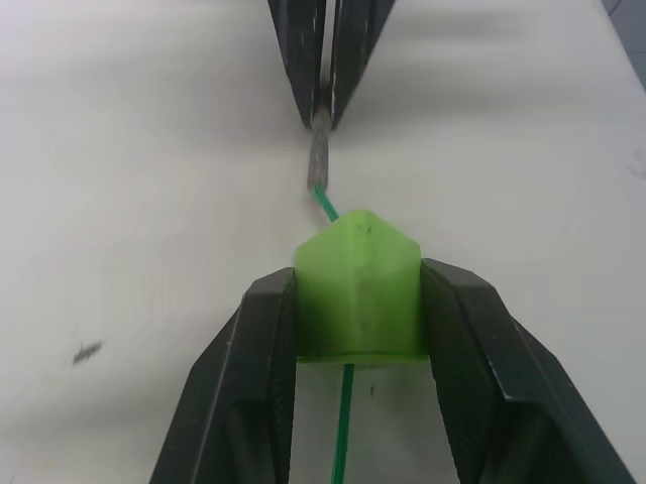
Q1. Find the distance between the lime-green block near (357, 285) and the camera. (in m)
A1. 0.081

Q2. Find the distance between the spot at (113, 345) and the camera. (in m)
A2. 0.099

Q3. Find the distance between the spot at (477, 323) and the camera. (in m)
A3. 0.066

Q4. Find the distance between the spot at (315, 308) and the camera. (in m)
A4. 0.086

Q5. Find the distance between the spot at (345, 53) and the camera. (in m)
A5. 0.102

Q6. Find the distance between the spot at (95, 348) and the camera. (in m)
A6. 0.099

